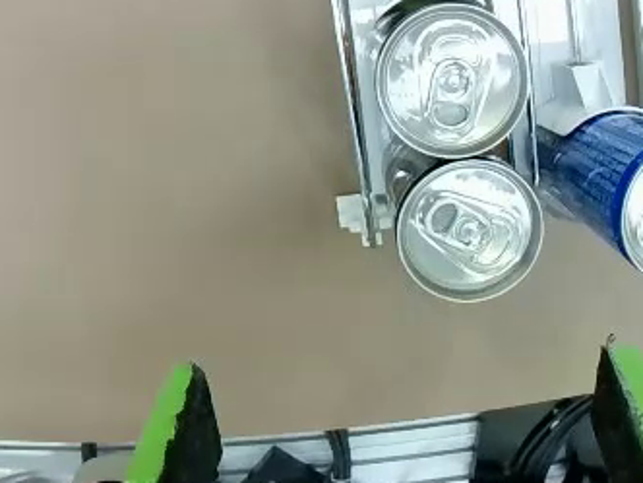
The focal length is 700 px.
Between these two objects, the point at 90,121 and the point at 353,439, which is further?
the point at 353,439

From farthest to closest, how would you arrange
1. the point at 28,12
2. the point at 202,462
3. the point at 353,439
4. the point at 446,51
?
1. the point at 353,439
2. the point at 28,12
3. the point at 446,51
4. the point at 202,462

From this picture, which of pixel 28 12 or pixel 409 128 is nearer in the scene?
pixel 409 128

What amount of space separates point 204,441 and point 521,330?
0.285m

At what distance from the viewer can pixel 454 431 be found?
0.573 meters

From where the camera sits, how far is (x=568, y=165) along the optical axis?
0.274m

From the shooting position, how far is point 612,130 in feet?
0.827

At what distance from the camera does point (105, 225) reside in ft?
1.234

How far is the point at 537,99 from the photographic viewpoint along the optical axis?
33.8 cm

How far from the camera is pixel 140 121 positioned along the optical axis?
35.8cm

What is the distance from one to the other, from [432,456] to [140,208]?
347 millimetres

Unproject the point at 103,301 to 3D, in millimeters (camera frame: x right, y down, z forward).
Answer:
(-125, 36, 390)

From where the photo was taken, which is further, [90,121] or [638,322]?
[638,322]

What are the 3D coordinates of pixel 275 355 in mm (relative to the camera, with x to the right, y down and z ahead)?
(-26, 65, 395)

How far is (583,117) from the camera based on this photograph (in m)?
0.281

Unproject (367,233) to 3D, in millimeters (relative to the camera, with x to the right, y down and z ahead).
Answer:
(24, -4, 364)

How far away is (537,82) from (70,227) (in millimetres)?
263

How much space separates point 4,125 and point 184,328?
15.3 centimetres

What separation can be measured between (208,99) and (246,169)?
4.2cm

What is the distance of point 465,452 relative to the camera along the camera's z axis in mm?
578

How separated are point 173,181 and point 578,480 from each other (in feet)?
1.350

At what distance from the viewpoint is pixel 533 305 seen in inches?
14.98

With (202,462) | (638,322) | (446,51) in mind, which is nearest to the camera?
(202,462)
